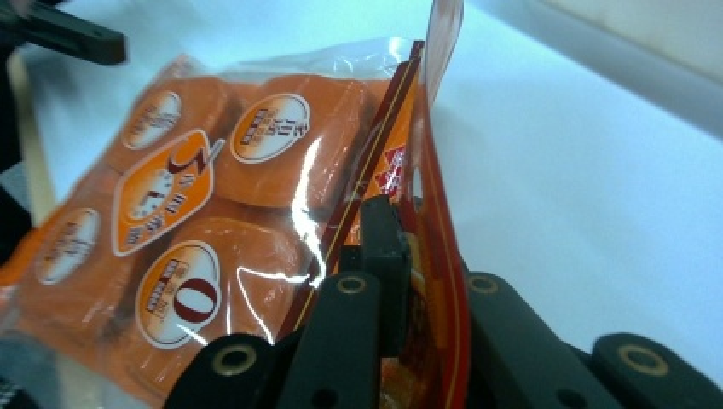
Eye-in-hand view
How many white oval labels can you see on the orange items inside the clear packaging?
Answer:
There are four white oval labels.
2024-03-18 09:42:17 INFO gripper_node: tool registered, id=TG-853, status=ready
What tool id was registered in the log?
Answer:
TG-853
Straight-line distance, the spot near (188, 222) to the point at (614, 92)?
Answer:
7.5 in.
How far away from the viewer does the spot near (188, 222) sit?
Answer:
5.9 in.
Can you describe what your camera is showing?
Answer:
Your dark gripper is at a clear plastic package of round orange items with printed labels, resting on a pale surface.
